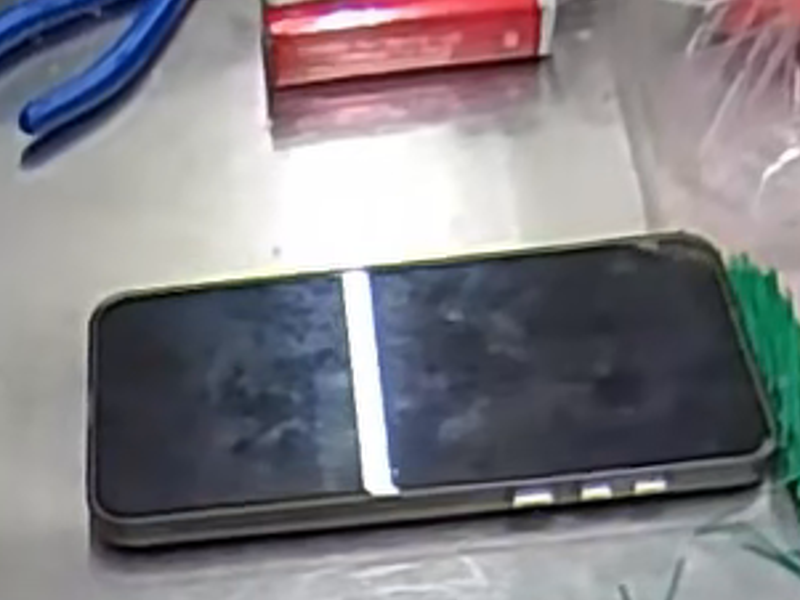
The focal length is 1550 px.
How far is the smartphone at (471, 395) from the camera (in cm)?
38.4
